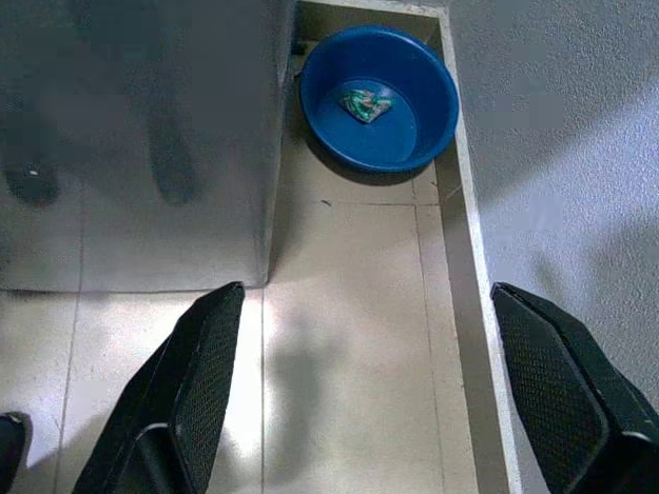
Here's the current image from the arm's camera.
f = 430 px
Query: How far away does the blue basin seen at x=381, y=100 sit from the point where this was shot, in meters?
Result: Maybe 0.836m.
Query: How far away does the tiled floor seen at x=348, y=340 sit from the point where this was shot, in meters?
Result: Maybe 0.706m.
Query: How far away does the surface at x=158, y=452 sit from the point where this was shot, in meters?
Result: Maybe 0.069m.
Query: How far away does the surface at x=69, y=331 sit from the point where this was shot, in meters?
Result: Maybe 0.633m.
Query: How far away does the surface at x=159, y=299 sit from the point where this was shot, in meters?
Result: Maybe 0.672m.
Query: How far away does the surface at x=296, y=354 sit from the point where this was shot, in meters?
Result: Maybe 0.682m.
